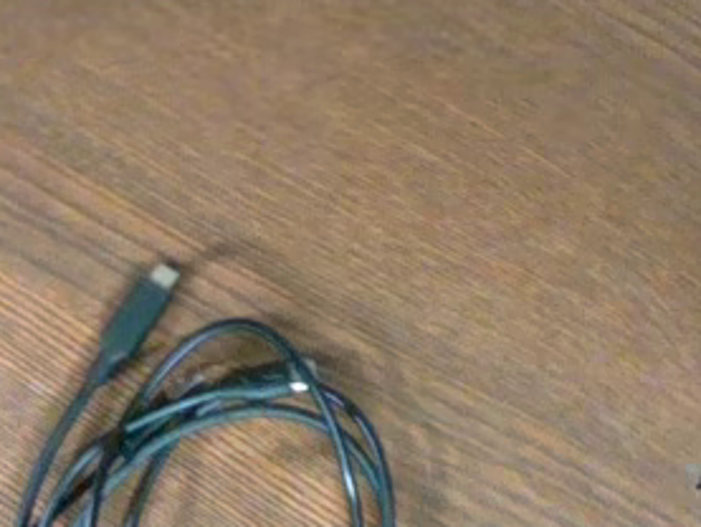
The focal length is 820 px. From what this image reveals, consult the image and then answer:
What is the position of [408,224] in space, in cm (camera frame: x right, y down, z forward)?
(1.9, -1.3, 26.6)

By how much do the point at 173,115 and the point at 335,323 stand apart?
8.5 cm

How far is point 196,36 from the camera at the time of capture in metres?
0.268

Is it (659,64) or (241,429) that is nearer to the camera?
(241,429)

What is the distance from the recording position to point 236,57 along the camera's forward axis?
0.880 feet

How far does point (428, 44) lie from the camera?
0.899 ft

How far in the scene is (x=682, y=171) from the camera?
0.901ft

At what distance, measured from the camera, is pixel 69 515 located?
0.247 metres

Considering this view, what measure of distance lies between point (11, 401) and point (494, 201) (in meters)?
0.162

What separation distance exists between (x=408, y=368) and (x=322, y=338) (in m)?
0.028

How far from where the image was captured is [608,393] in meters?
0.264

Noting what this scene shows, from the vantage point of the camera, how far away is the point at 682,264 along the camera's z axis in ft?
0.888

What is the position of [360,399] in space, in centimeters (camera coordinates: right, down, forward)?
(0.3, 4.1, 25.8)

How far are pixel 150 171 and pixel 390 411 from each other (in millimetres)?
107

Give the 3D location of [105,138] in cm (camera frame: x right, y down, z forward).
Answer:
(-7.9, -4.1, 26.2)

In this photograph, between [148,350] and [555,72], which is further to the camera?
[555,72]

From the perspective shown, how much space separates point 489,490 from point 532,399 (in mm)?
31

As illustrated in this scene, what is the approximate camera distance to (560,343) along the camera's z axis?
265mm

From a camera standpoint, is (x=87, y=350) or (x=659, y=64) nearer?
(x=87, y=350)

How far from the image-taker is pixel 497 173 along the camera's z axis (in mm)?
270
